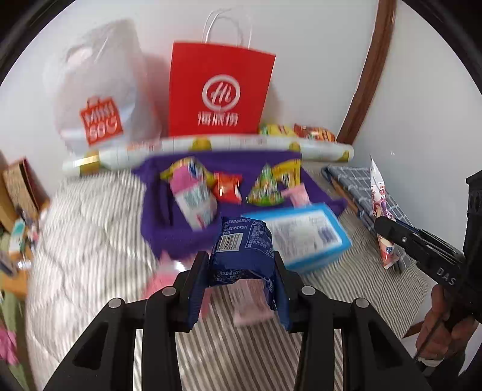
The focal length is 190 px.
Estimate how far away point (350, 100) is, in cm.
56.1
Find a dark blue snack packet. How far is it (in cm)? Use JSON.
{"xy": [241, 253], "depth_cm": 10.4}
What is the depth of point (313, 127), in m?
0.585
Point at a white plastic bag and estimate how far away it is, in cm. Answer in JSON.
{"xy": [104, 102], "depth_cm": 24.3}
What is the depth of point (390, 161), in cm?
51.1
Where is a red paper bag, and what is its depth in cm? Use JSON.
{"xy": [218, 84], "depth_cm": 33.0}
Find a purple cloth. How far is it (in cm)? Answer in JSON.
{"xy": [164, 227], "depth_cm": 23.8}
